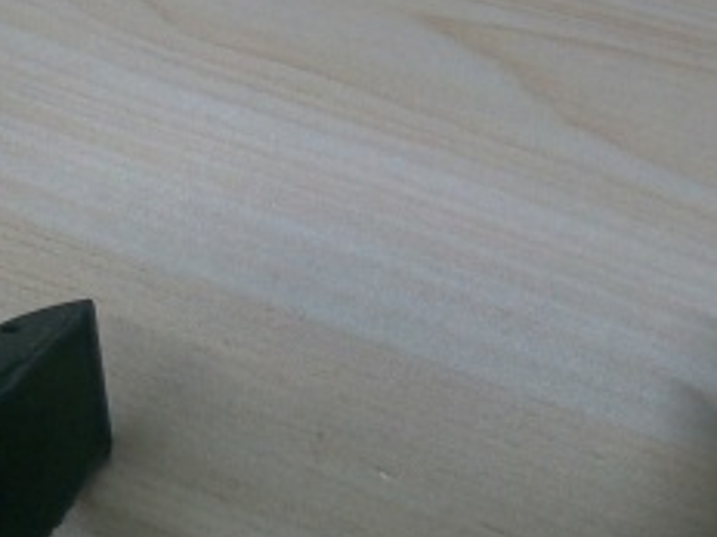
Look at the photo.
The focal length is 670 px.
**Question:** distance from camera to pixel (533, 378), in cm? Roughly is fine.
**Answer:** 10

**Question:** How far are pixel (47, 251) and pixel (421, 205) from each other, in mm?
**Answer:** 64

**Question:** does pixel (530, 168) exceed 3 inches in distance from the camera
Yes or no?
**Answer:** Yes.

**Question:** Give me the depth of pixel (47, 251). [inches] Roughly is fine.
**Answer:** 4

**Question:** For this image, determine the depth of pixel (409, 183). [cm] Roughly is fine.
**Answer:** 12

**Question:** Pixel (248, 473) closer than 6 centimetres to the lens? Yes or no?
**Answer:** No.

